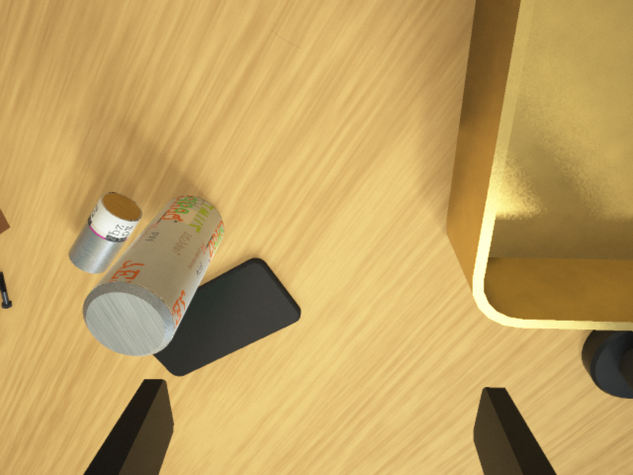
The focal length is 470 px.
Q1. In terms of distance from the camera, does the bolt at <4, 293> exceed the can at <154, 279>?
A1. Yes.

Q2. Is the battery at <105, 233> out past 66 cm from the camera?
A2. No.

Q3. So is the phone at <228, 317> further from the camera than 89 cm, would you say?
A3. No.

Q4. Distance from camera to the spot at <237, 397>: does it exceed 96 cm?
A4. No.

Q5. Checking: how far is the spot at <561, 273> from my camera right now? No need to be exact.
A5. The depth is 36 cm.

